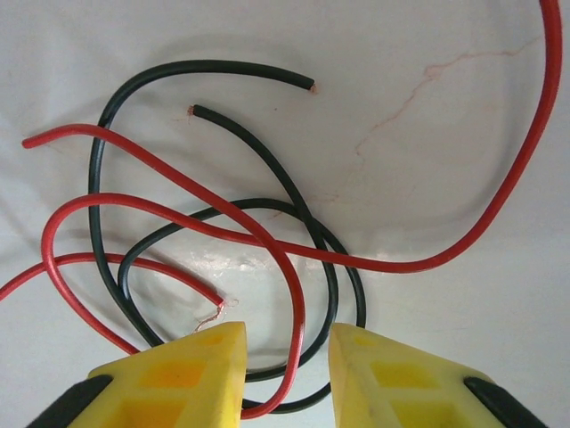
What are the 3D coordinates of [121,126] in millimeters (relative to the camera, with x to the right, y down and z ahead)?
(-50, -27, 109)

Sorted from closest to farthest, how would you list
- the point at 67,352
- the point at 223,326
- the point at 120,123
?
1. the point at 223,326
2. the point at 120,123
3. the point at 67,352

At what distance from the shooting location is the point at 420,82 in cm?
9.7

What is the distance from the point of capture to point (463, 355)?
128 millimetres

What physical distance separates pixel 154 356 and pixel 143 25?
0.087 m

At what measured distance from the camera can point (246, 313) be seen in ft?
0.426

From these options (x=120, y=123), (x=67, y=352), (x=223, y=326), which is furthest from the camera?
(x=67, y=352)

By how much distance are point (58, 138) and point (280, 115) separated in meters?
0.073

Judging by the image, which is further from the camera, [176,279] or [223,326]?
[176,279]

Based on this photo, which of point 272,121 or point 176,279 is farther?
point 176,279

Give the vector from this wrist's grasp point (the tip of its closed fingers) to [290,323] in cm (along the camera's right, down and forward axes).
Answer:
(0.1, 0.7, 3.6)

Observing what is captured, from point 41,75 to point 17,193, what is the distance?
0.138 feet

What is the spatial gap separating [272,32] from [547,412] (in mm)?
169

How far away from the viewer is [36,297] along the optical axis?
0.135m

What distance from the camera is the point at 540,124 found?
0.096m

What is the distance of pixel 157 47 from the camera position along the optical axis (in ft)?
0.327

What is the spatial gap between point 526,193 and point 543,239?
0.017 m

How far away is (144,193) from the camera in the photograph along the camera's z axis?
11.6 cm

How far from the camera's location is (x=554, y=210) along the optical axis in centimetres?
10.7

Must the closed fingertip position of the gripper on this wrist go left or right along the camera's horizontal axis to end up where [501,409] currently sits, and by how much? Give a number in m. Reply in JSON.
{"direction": "right", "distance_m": 0.033}

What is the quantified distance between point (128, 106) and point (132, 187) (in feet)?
0.085

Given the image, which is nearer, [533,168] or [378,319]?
[533,168]

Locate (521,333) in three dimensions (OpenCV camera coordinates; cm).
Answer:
(8.5, 4.3, 12.3)

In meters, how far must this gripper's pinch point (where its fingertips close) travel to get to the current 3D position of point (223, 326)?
0.019

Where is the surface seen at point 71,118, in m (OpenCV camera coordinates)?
(-0.067, -0.030, 0.109)

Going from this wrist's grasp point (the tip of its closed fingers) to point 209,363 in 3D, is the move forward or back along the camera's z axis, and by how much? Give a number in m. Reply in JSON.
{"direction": "back", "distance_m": 0.024}

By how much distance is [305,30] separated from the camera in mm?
95
